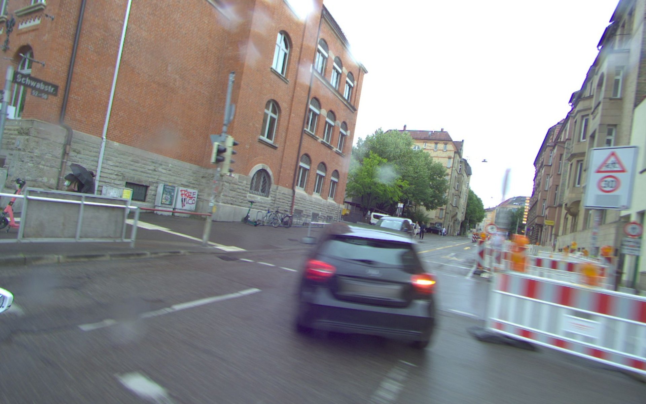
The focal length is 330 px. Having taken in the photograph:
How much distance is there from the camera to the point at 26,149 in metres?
11.6

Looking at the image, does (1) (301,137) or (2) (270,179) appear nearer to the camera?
(2) (270,179)

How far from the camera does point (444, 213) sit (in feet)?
212

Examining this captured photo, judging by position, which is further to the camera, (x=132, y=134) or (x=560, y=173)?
(x=560, y=173)

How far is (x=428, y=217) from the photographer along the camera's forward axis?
65.9 m

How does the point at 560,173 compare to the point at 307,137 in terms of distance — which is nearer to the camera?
the point at 307,137

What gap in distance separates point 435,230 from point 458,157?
15.4 metres

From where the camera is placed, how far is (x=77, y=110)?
1292 centimetres

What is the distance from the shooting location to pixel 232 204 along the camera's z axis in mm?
18158

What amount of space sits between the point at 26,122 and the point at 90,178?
407cm

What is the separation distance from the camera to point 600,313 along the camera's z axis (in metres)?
4.30

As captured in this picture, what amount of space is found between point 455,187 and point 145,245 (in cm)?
6681

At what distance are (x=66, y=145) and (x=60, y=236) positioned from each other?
8.25 meters

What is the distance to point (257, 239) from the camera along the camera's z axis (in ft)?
45.0

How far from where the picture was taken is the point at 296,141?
23164mm

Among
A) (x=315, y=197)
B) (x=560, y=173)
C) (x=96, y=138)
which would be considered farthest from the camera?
(x=560, y=173)

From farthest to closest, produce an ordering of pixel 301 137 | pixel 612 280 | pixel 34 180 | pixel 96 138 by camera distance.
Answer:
1. pixel 301 137
2. pixel 96 138
3. pixel 34 180
4. pixel 612 280

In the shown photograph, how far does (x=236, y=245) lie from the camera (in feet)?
36.8

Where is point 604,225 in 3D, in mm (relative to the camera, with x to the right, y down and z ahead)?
(16758, 800, 19884)

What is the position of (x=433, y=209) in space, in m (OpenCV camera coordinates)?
(17.70, -0.25, 53.87)

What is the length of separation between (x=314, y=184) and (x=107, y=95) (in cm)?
1497

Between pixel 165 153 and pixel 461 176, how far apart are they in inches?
2486

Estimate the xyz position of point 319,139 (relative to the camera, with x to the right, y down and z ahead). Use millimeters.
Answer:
(-355, -5324, 25723)
